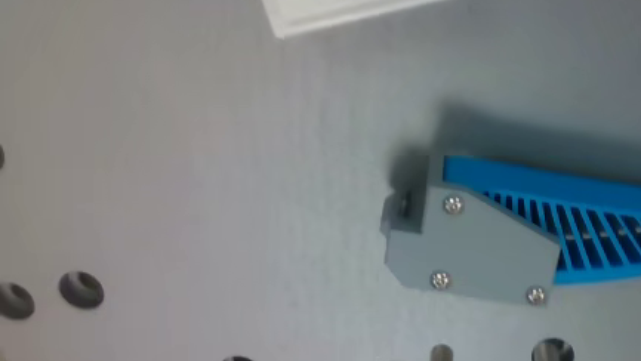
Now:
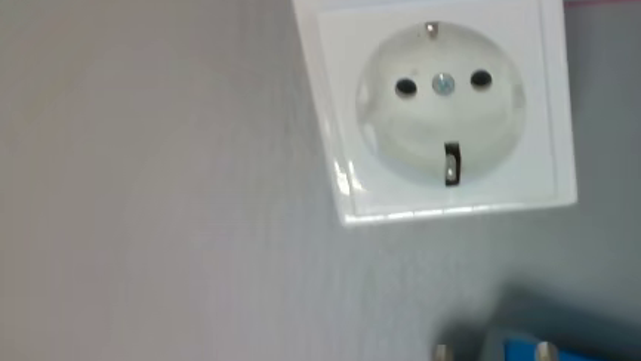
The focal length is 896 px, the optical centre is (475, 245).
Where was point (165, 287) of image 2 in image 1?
[154, 143]
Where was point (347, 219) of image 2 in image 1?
[280, 31]
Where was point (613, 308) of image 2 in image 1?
[537, 119]
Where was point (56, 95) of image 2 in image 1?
out of view
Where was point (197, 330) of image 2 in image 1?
[186, 180]
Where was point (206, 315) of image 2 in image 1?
[192, 165]
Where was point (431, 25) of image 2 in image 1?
out of view
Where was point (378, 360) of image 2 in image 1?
[343, 192]
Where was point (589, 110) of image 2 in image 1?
out of view
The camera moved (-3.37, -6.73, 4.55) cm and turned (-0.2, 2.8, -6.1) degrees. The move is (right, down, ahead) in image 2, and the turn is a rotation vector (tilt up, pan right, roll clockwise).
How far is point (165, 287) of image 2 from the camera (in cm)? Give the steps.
In image 1: (154, 143)
Lens distortion: small
Corrected for the turn = (154, 143) rotated by (0.2, -2.8, 6.1) degrees = (117, 101)
Shift in y = 101 - 287 = -186 px
Pixels from centre = 101 - 245 = -144 px
Depth = (focal length * move down - pixels from centre * move ahead) / shift = (896 * (-6.73) - (-144) * 4.55) / (-186) = (-6030.08 - (-655.2)) / (-186) = -5374.88 / (-186) = 28.9 cm
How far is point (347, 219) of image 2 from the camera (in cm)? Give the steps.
In image 1: (280, 31)
Lens distortion: small
Corrected for the turn = (280, 31) rotated by (0.2, -2.8, 6.1) degrees = (258, 3)
Shift in y = 3 - 219 = -216 px
Pixels from centre = 3 - 245 = -242 px
Depth = (focal length * move down - pixels from centre * move ahead) / shift = (896 * (-6.73) - (-242) * 4.55) / (-216) = (-6030.08 - (-1101.1)) / (-216) = -4928.98 / (-216) = 22.8 cm
